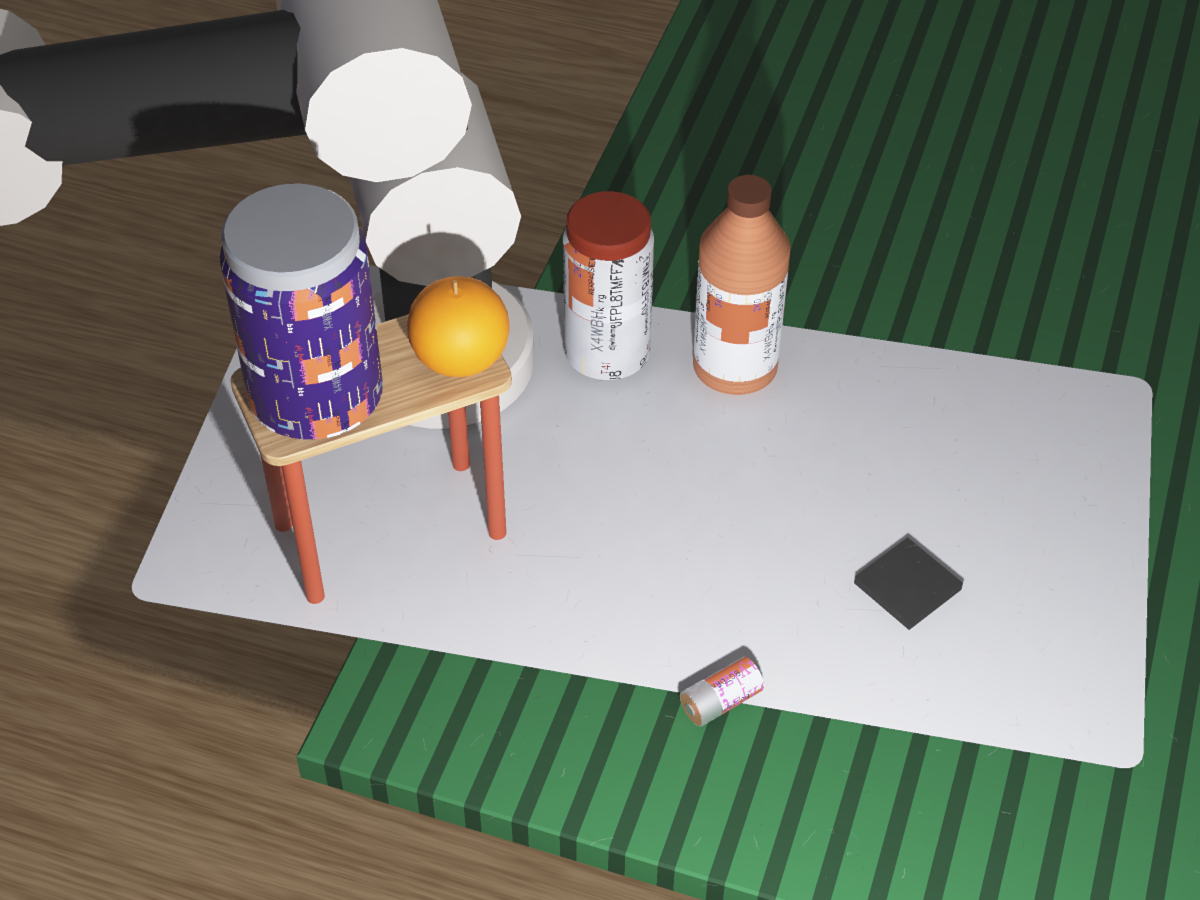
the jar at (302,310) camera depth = 1.1 m
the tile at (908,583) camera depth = 1.3 m
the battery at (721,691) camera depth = 1.3 m
